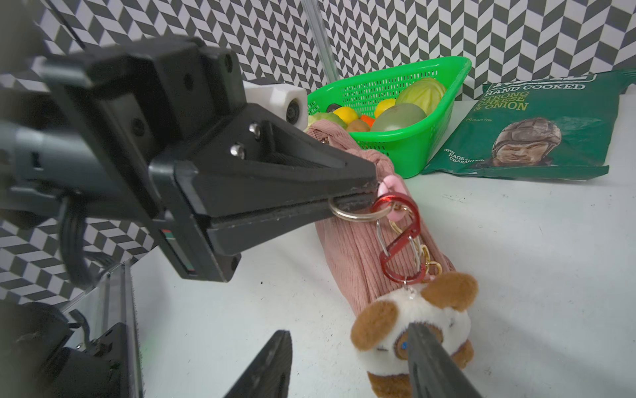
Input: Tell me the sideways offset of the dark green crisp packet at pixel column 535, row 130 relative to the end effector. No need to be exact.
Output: right: 10 in
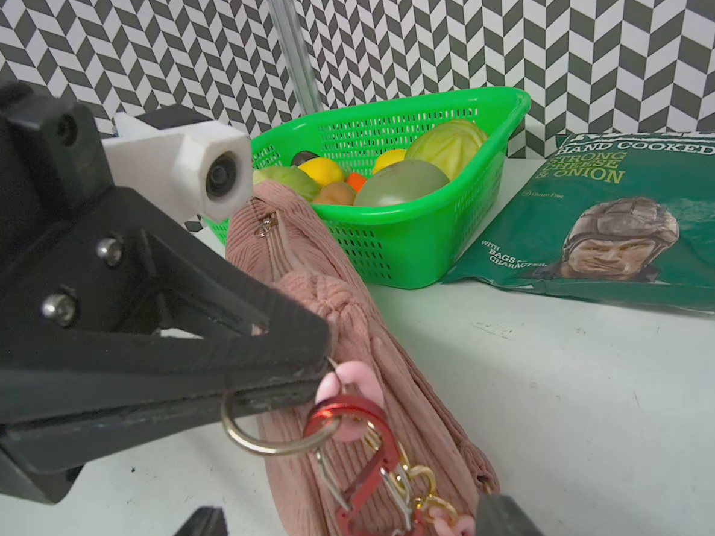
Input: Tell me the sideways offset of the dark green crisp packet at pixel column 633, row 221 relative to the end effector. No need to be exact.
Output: right: 9 in
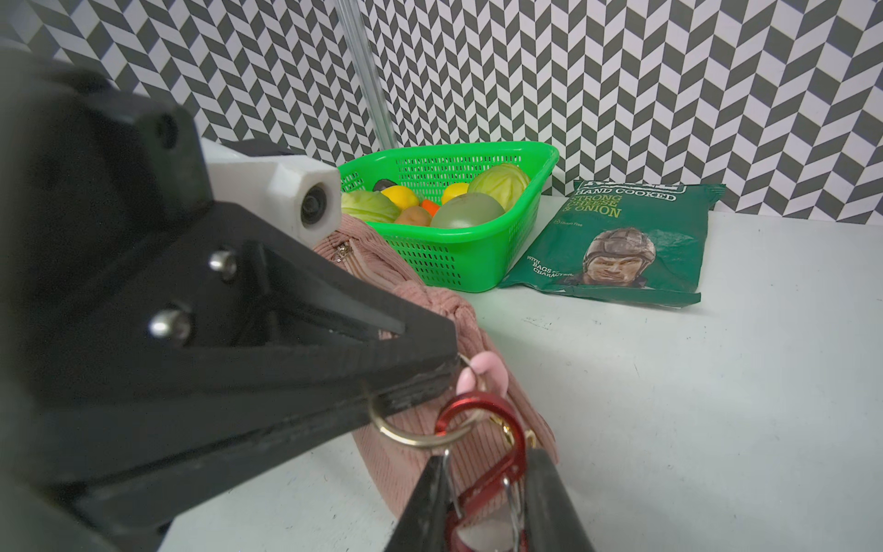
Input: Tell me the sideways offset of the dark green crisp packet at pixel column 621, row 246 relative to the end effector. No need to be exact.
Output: right: 6 in
